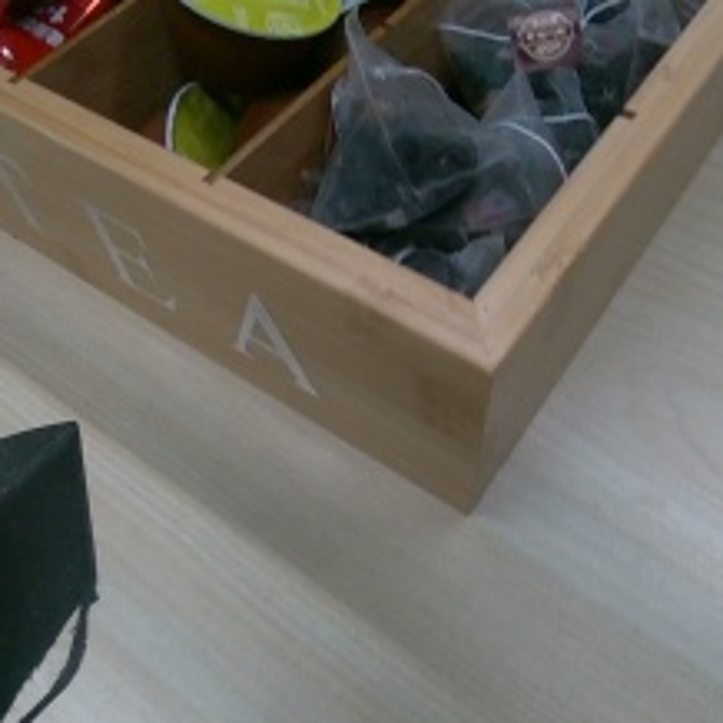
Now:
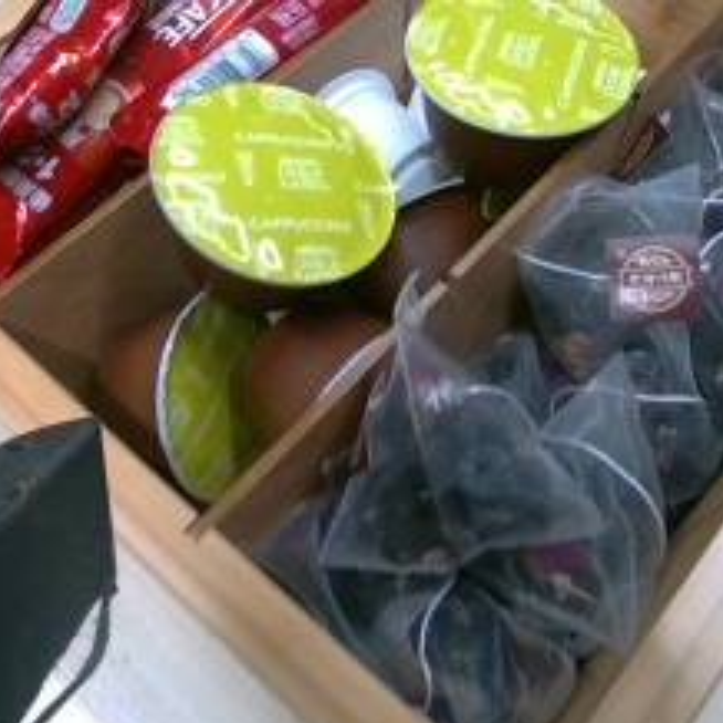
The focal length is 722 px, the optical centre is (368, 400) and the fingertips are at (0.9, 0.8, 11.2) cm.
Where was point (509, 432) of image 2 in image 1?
[442, 111]
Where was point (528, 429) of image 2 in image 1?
[456, 110]
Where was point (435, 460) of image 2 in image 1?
[387, 115]
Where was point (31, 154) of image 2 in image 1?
[43, 5]
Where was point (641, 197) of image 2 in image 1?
out of view
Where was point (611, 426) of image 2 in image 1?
[520, 112]
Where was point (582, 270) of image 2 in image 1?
[489, 33]
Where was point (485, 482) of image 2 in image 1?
[428, 130]
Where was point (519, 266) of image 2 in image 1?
[440, 39]
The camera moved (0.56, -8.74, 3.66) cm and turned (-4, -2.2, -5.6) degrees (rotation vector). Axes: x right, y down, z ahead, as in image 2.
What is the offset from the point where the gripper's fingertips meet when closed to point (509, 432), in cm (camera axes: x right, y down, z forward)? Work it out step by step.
Same point in image 1: (442, 111)
Lens distortion: small
With the camera's turn undone = (442, 111) rotated by (4, 2.2, 5.6) degrees = (504, 59)
Disparity in y = 59 - 432 = -373 px
Pixels from centre = 59 - 400 = -341 px
Depth = (focal length * move down - pixels from centre * move ahead) / disparity = (722 * (-8.74) - (-341) * 3.66) / (-373) = (-6310.28 - (-1248.06)) / (-373) = -5062.22 / (-373) = 13.6 cm
Right of the camera = (x - centre x) * depth / focal length = (509 - 368) * 13.6 / 722 = 2.7 cm
Down from the camera = (y - centre y) * depth / focal length = (432 - 400) * 13.6 / 722 = 0.6 cm
Offset = (right, down, depth) - fingertips = (2.7, 0.6, 13.6) - (0.9, 0.8, 11.2) = (1.8, -0.2, 2.4) cm
Would closing now pinch that exact spot? no
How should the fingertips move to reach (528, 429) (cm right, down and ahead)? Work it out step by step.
Same point in image 1: (456, 110)
Lens distortion: small
With the camera's turn undone = (456, 110) rotated by (4, 2.2, 5.6) degrees = (519, 60)
Disparity in y = 60 - 429 = -369 px
Pixels from centre = 60 - 400 = -340 px
Depth = (focal length * move down - pixels from centre * move ahead) / disparity = (722 * (-8.74) - (-340) * 3.66) / (-369) = (-6310.28 - (-1244.4)) / (-369) = -5065.88 / (-369) = 13.7 cm
Right of the camera = (x - centre x) * depth / focal length = (528 - 368) * 13.7 / 722 = 3.0 cm
Down from the camera = (y - centre y) * depth / focal length = (429 - 400) * 13.7 / 722 = 0.6 cm
Offset = (right, down, depth) - fingertips = (3.0, 0.6, 13.7) - (0.9, 0.8, 11.2) = (2.1, -0.2, 2.5) cm
Would closing now pinch that exact spot? no
